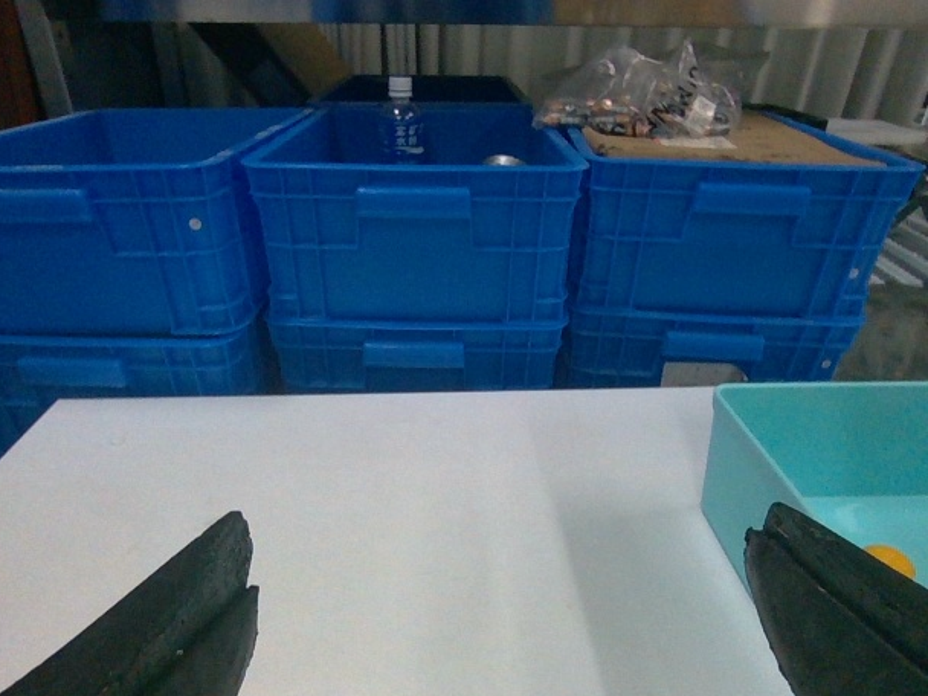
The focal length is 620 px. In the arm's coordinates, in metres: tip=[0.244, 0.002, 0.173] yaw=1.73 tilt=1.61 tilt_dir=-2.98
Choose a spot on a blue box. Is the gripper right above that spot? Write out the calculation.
Blue box: at (783, 426)
Going straight down, the gripper lands: below the picture
Error right in the picture ≈ 0.230 m
Error up in the picture ≈ 0.294 m
Picture right, in the arm's axes = (cos(yaw), sin(yaw)) = (cos(1.73), sin(1.73)) = (-0.159, 0.987)
Picture up, in the arm's axes = (-sin(yaw), cos(yaw)) = (-0.987, -0.159)
Move = error right * picture right + error up * picture up = 0.230 * (-0.159, 0.987) + 0.294 * (-0.987, -0.159) = (-0.327, 0.180) m
Target = tip + move = (0.244, 0.002) + (-0.327, 0.180) = (-0.083, 0.182) m
Distance to move = sqrt((-0.327)^2 + 0.180^2) = 0.373 m
Lined up (within 0.02 m)? 0.373 >= 0.02, so no
